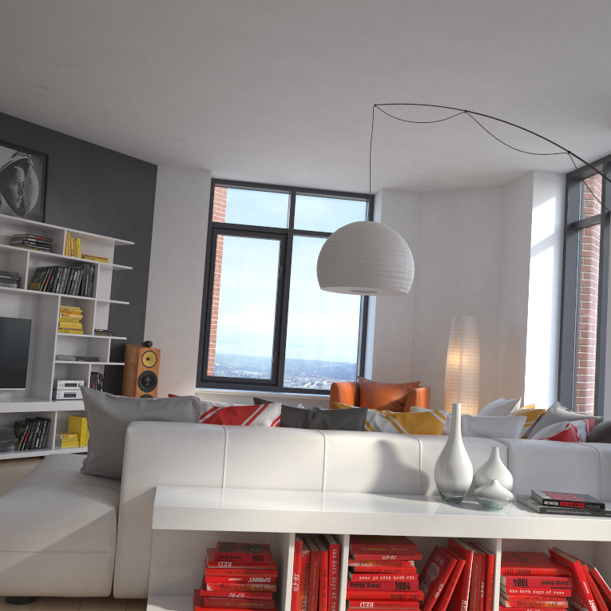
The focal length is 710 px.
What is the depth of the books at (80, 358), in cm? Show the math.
Endpoints: (55, 357), (99, 359)
True span ≈ 41.5 cm
Span in pixels = √((99 − 55)² + (359 − 357)²) = 44 px
Distance from the camera = focal length × true span / span in pixels = 710 × 41.5 / 44 = 669.7 cm
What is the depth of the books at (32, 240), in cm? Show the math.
Endpoints: (13, 236), (52, 242)
True span ≈ 34.5 cm
Span in pixels = √((52 − 13)² + (242 − 236)²) = 39 px
Distance from the camera = focal length × true span / span in pixels = 710 × 34.5 / 39 = 628.1 cm
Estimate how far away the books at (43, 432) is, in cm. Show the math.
Endpoints: (43, 418), (42, 448)
True span ≈ 27.1 cm
Span in pixels = √((43 − 42)² + (448 − 418)²) = 30 px
Distance from the camera = focal length × true span / span in pixels = 710 × 27.1 / 30 = 641.4 cm
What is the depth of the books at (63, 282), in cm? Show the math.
Endpoints: (65, 267), (61, 293)
True span ≈ 24.7 cm
Span in pixels = √((65 − 61)² + (293 − 267)²) = 26 px
Distance from the camera = focal length × true span / span in pixels = 710 × 24.7 / 26 = 674.5 cm
